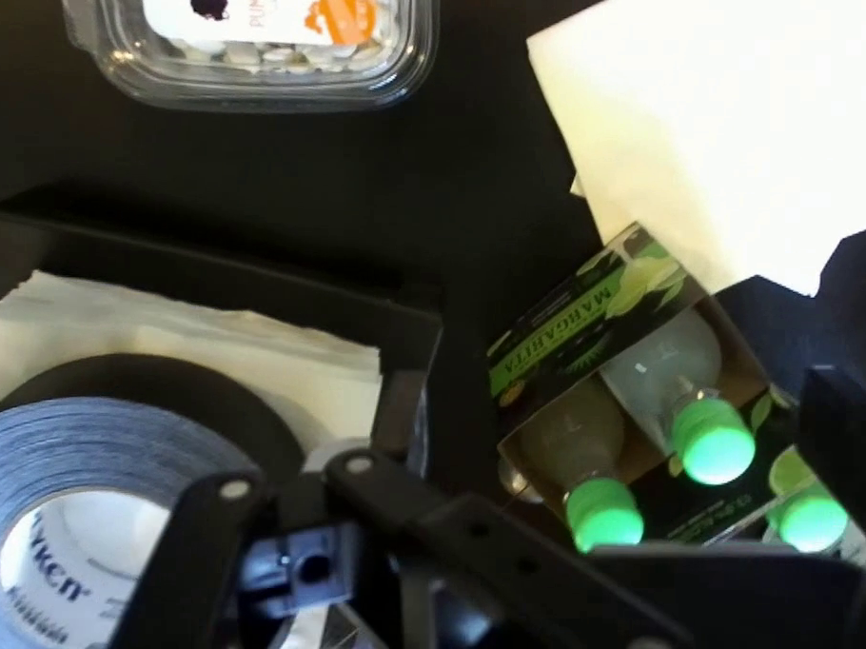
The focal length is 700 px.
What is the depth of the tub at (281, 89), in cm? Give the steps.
Actual size ~ 15.2 cm
Opposite edges: (69, 39), (437, 39)
Size in pixels = 437 - 69 = 368 px
Depth = focal length * actual size / size in pixels = 700 * 15.2 / 368 = 28.9 cm
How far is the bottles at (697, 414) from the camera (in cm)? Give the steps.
Actual size ~ 6.9 cm
Opposite edges: (646, 337), (738, 476)
Size in pixels = sqrt((738 - 646)**2 + (476 - 337)**2) = 167 px
Depth = focal length * actual size / size in pixels = 700 * 6.9 / 167 = 28.9 cm
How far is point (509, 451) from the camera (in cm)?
30.3
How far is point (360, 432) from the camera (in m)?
0.324
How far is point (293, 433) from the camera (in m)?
0.319
